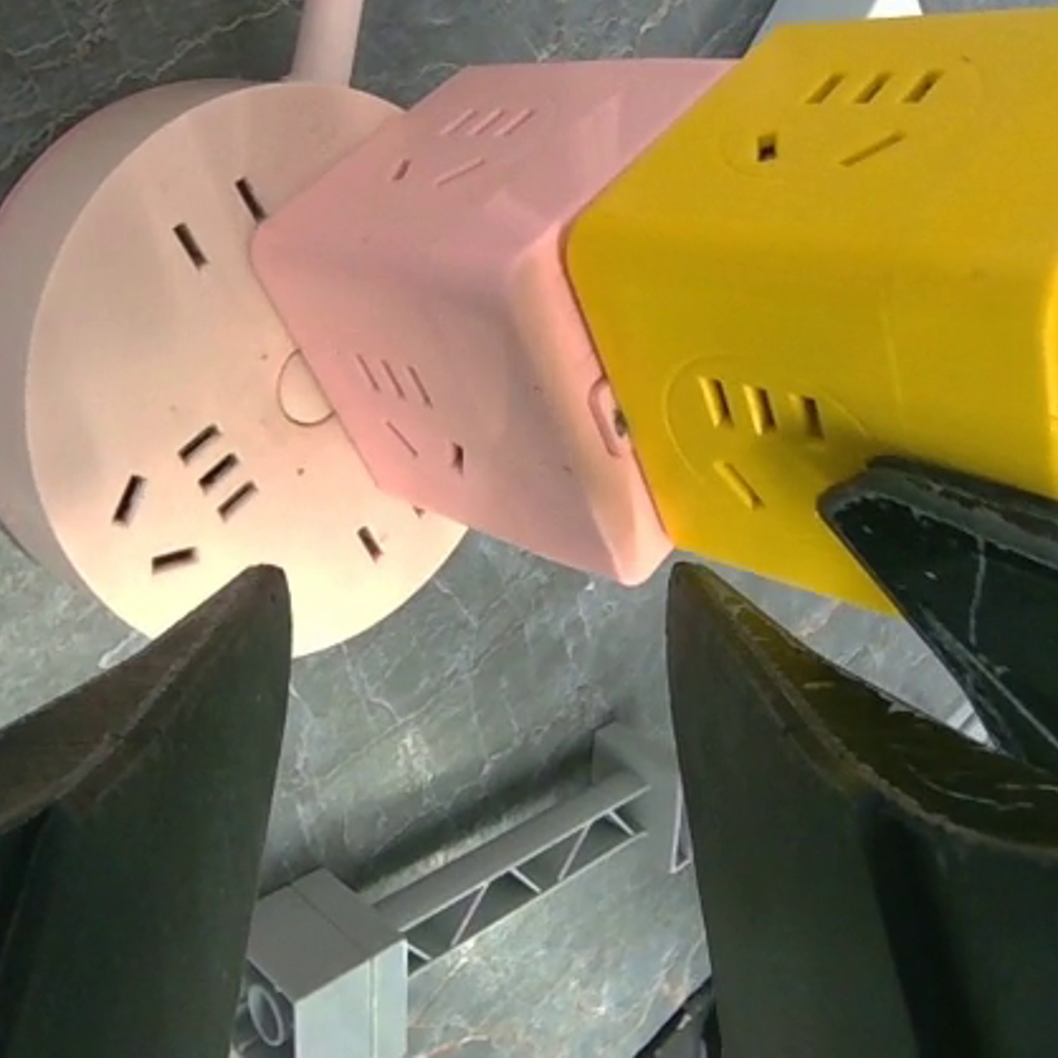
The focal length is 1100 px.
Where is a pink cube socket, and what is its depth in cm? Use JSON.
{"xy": [461, 299], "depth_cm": 14.3}
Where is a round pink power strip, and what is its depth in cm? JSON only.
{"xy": [132, 401], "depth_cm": 16.7}
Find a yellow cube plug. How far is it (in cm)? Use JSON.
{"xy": [894, 274], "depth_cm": 10.7}
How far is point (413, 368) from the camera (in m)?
0.163
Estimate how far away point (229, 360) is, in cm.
17.6
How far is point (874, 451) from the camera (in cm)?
12.4
